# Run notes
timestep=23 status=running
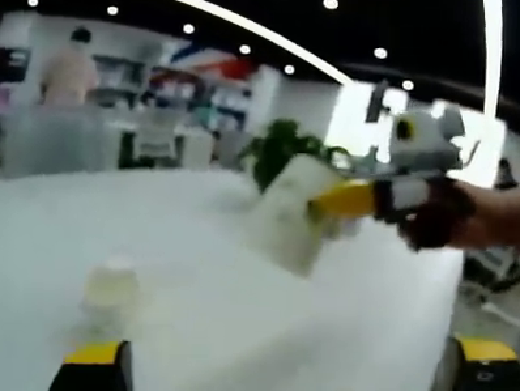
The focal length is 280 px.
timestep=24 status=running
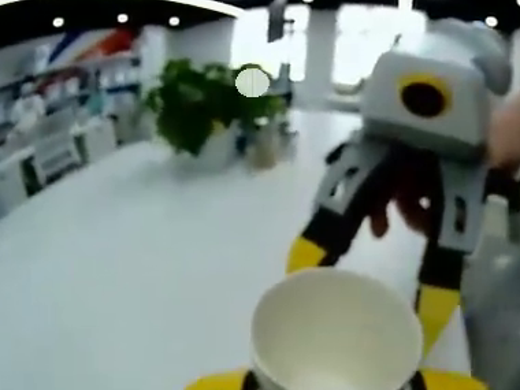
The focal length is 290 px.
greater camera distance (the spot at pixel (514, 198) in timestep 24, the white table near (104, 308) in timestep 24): The white table near (104, 308) in timestep 24.
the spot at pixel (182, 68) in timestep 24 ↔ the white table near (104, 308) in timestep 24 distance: 0.64 metres.
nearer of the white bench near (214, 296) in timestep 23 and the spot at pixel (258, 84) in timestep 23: The white bench near (214, 296) in timestep 23.
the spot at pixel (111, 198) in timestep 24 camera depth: 0.67 metres.
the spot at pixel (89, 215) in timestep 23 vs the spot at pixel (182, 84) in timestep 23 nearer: The spot at pixel (89, 215) in timestep 23.
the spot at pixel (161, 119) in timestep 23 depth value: 2.76 metres.
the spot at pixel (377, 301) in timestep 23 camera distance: 0.52 metres.
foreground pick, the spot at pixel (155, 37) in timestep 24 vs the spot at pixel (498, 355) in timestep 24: The spot at pixel (498, 355) in timestep 24.
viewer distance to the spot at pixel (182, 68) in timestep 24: 0.74 metres.
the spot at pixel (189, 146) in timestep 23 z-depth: 2.99 metres.
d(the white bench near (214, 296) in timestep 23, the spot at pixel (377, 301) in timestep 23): 0.34 metres.
